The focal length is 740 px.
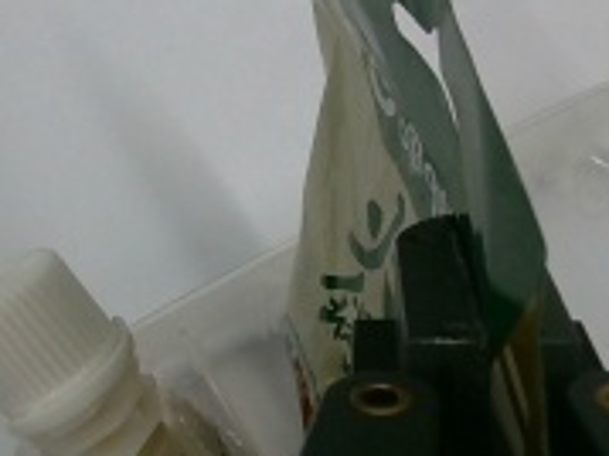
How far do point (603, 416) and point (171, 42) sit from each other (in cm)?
25.5

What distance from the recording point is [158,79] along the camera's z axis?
0.287m

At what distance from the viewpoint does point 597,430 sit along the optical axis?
0.215 ft

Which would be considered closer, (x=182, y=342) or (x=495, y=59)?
(x=182, y=342)

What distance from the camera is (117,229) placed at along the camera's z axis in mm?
269

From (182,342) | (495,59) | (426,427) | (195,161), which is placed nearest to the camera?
(426,427)

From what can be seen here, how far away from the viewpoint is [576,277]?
27.1 cm

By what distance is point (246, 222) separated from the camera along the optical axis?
0.892ft

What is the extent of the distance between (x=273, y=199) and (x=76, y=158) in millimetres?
72

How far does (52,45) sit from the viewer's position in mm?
289

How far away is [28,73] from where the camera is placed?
28.5 centimetres

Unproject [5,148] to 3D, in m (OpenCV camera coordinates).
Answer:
(-0.105, -0.028, 0.276)

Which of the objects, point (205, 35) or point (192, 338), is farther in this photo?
point (205, 35)

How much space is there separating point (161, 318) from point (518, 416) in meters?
0.192

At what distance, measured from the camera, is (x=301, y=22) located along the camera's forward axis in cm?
29.9

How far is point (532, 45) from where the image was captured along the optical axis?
0.302 m

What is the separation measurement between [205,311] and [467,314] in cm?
18.5

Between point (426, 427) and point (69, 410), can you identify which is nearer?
point (426, 427)

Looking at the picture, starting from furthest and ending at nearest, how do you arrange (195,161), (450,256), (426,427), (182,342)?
(195,161) → (182,342) → (450,256) → (426,427)

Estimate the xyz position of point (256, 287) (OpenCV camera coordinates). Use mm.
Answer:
(-16, 21, 265)

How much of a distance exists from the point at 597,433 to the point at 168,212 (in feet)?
0.724

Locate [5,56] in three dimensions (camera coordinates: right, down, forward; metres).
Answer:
(-0.109, -0.063, 0.287)

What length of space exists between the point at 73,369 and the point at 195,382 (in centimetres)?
15.6
